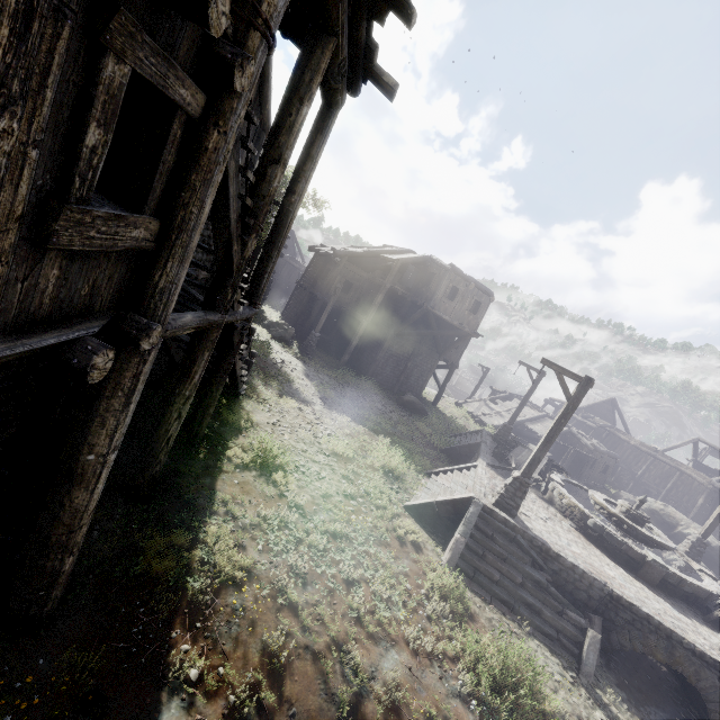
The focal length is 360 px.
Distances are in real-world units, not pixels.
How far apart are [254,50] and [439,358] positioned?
2545 cm

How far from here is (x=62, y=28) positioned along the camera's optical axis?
6.48 ft

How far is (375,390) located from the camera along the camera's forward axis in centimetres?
2342

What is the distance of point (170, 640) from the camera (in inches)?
203

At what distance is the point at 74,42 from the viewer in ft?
6.80

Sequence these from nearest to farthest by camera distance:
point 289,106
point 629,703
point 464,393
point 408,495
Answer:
point 289,106 → point 629,703 → point 408,495 → point 464,393

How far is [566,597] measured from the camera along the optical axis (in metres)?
9.94

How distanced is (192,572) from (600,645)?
1030 cm

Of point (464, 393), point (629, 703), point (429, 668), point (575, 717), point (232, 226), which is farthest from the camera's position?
point (464, 393)

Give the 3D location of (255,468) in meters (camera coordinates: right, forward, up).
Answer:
(-2.75, 9.52, -2.87)

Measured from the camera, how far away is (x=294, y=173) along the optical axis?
312 inches

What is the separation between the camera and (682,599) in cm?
1173

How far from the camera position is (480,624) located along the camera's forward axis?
829 cm

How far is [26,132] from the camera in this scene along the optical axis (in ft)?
6.63

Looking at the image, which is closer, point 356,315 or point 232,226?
point 232,226

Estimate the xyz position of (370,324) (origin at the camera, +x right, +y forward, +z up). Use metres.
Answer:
(0.81, 27.22, 2.68)

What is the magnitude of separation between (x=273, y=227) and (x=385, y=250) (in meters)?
18.4

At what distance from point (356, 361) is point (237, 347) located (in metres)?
19.0

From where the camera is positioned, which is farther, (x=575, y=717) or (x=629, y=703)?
(x=629, y=703)

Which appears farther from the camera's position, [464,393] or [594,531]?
[464,393]

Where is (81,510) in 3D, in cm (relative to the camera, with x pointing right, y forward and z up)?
(-330, 427, -178)

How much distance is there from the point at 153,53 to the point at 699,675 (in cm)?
1543

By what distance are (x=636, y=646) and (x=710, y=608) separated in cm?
496
